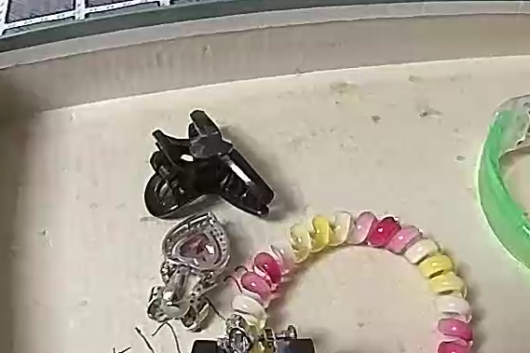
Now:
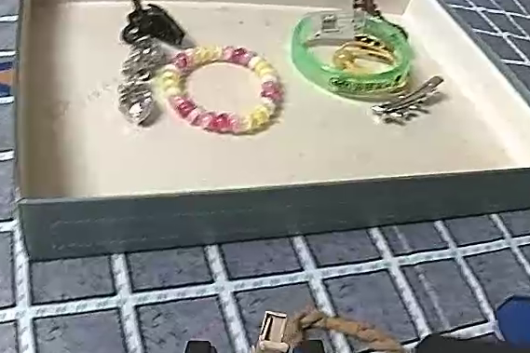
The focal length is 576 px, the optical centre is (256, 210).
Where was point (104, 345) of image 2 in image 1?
out of view
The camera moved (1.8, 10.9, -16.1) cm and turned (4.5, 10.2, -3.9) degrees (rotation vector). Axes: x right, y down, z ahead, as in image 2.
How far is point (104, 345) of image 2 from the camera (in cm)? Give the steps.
Match in image 1: out of view, so can't triangulate
Estimated depth ≈ 19.9 cm
